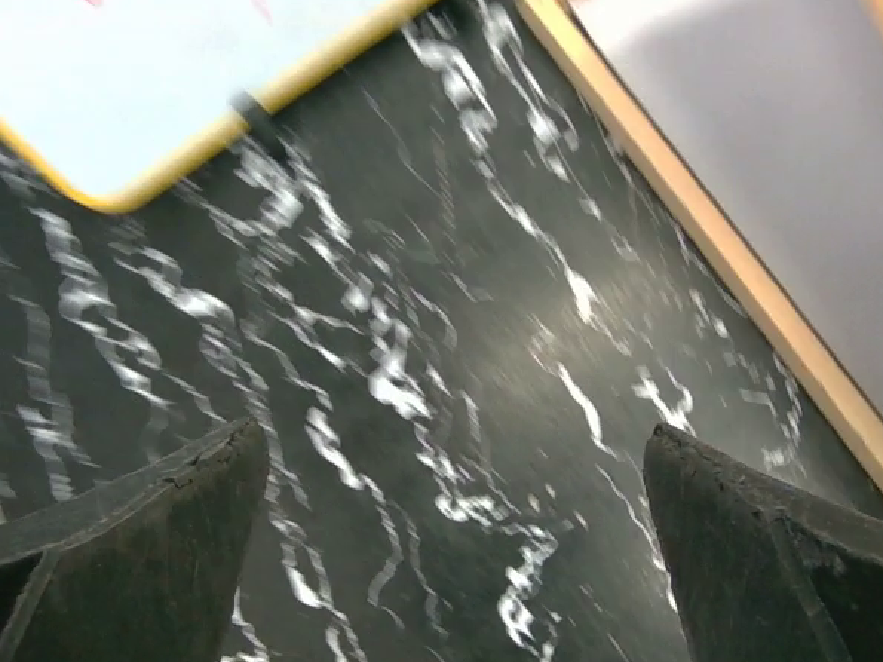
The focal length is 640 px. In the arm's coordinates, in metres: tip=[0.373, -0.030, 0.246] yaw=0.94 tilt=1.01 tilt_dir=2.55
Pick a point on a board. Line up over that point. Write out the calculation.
Board: pixel (101, 74)
Going straight down, the gripper lands at: (482, 437)
Gap right in the picture ≈ -0.208 m
Gap up in the picture ≈ 0.198 m
Picture right, in the arm's axes = (cos(yaw), sin(yaw)) = (cos(0.94), sin(0.94)) = (0.590, 0.808)
Picture up, in the arm's axes = (-sin(yaw), cos(yaw)) = (-0.808, 0.590)
Move = gap right · picture right + gap up · picture up = -0.208 · (0.590, 0.808) + 0.198 · (-0.808, 0.590) = (-0.283, -0.051) m
New position = tip + move = (0.373, -0.030) + (-0.283, -0.051) = (0.090, -0.081) m
Length of the move = √((-0.283)² + (-0.051)²) = 0.288 m
Lined up before moving (within 0.02 m)? 0.288 ≥ 0.02, so no
